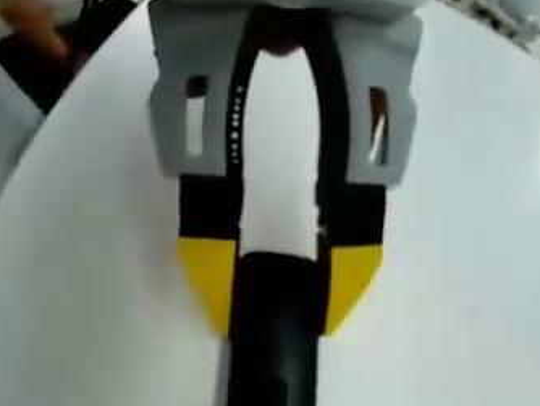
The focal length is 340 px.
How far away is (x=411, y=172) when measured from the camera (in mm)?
222

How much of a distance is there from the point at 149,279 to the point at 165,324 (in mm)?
24

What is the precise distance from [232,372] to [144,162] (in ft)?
0.42

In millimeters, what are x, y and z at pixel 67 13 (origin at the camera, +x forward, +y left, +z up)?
(733, 532, 568)

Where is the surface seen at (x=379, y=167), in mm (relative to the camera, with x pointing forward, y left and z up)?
(117, -39, 14)

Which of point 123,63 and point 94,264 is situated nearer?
point 94,264

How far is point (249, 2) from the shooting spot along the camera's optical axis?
95 millimetres

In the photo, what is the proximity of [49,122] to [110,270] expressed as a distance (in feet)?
0.44

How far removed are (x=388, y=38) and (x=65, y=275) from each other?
0.574ft

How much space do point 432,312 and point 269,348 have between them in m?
0.10

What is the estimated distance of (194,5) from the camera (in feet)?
0.31

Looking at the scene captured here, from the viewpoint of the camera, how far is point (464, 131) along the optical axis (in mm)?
268

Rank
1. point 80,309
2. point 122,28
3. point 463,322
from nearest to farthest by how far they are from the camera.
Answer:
point 80,309 → point 463,322 → point 122,28

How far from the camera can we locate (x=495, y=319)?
6.76 inches

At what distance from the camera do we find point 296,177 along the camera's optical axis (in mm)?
201

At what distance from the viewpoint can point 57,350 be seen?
126mm

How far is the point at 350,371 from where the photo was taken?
143mm

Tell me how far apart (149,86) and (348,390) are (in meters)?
0.23

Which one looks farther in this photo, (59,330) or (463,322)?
(463,322)

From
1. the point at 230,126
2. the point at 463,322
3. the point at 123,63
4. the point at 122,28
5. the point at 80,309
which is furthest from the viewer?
the point at 122,28

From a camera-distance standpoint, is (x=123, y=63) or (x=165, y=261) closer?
(x=165, y=261)

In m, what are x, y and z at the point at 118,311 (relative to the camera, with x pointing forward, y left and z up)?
(0.142, 0.070, -0.049)

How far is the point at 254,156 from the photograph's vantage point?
0.20 metres
